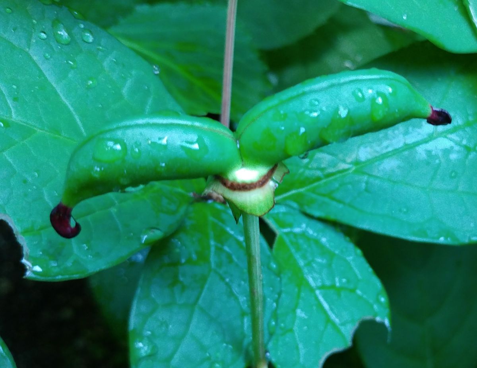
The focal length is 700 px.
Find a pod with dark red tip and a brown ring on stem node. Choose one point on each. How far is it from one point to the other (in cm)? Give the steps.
Pod with dark red tip: at (329, 114), depth ≈ 11.8 cm
Brown ring on stem node: at (248, 184), depth ≈ 12.7 cm
Offset in the image plane ≈ 1.8 cm
Depth offset = 12.7 - 11.8 = 0.9 cm
Distance = √(offset in the image plane² + depth offset²) = √(1.8² + 0.9²) = 2.0 cm
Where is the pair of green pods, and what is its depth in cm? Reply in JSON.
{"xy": [239, 148], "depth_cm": 12.2}
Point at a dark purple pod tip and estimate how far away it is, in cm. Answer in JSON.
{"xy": [64, 221], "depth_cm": 12.2}
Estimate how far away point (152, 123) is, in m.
0.12
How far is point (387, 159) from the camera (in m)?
0.17
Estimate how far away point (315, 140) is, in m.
0.12
